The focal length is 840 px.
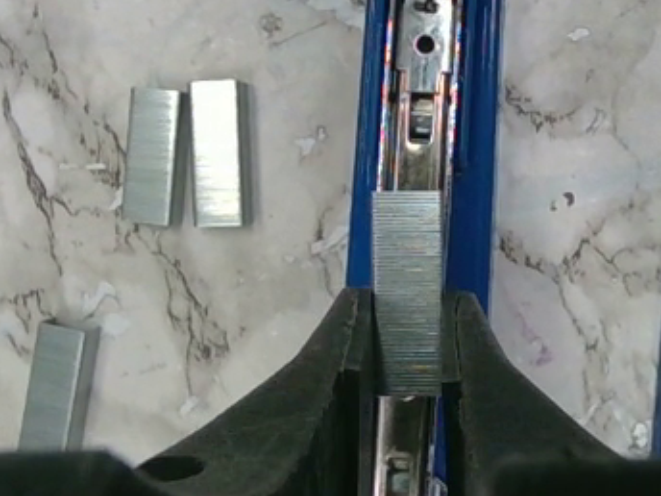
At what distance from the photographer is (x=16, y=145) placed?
0.22m

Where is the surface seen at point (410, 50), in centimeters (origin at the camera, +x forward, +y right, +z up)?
(17.6, 1.7, 4.2)

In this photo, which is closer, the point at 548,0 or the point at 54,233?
the point at 548,0

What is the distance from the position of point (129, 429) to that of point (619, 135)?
0.14 metres

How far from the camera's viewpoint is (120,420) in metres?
0.22

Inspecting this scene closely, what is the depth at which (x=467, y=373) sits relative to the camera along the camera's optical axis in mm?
100

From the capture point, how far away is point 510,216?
199mm

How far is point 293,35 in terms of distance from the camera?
20.5 centimetres

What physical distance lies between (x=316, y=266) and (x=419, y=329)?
7.0 cm

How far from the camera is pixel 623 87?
0.626 ft

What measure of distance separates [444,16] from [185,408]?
11.7 centimetres

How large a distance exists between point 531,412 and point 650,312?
4.74 inches

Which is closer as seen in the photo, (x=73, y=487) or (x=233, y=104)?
(x=73, y=487)

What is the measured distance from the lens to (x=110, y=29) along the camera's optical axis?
214 mm

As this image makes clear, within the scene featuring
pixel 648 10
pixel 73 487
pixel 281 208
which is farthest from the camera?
pixel 281 208

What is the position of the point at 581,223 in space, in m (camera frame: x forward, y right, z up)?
(0.196, 0.061, 0.006)

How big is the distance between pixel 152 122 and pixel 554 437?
14.9cm

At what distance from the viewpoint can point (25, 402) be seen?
0.724 feet

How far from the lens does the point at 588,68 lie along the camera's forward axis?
0.19 metres

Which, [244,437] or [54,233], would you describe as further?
[54,233]

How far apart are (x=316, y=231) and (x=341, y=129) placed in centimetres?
2.6

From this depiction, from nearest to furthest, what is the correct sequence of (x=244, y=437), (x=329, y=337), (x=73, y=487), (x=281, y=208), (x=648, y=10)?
(x=73, y=487) < (x=244, y=437) < (x=329, y=337) < (x=648, y=10) < (x=281, y=208)

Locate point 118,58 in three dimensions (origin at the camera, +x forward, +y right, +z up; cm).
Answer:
(21.4, -5.2, 4.7)
